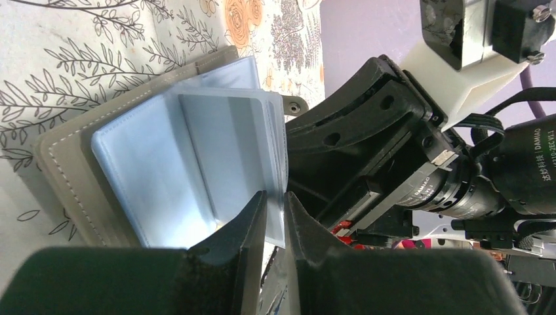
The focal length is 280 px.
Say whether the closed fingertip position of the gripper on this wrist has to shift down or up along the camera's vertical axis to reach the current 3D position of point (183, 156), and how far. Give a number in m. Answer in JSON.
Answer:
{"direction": "up", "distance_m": 0.021}

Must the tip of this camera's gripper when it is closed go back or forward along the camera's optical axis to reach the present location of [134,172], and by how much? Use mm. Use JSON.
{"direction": "back", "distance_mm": 32}

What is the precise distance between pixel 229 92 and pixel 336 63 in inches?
20.95

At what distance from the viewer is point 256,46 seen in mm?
257

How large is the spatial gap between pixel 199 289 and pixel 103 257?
0.044ft

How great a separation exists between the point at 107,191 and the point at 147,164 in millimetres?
21

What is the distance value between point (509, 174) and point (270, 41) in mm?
233

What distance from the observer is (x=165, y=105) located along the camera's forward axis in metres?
0.14

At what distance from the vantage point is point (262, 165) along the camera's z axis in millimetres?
149

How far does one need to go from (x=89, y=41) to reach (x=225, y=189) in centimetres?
9.5

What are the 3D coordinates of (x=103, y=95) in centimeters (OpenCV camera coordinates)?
(-7.2, -2.6, 11.4)

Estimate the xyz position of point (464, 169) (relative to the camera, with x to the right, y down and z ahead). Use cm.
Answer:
(11.9, 0.6, 18.0)

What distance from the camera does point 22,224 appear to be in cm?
8.9

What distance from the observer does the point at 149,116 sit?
12.5cm

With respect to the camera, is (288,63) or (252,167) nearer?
(252,167)

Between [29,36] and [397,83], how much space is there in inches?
5.97

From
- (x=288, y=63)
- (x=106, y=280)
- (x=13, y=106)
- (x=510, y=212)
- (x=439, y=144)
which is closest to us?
(x=106, y=280)

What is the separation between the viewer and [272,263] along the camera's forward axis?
30.9 cm

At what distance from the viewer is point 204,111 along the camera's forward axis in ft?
0.48

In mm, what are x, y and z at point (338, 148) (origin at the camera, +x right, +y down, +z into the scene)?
(33, -7, 157)

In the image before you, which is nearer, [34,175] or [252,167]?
[34,175]

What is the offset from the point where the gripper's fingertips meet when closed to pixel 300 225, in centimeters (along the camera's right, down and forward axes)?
(0.9, 0.3, -5.3)

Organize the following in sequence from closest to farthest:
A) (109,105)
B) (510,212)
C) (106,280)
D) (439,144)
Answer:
(106,280), (109,105), (439,144), (510,212)

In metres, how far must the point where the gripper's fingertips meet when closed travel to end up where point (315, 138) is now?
0.04

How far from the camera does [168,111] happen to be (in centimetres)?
13.8

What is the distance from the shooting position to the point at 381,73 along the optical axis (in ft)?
0.49

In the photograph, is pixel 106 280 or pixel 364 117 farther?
pixel 364 117
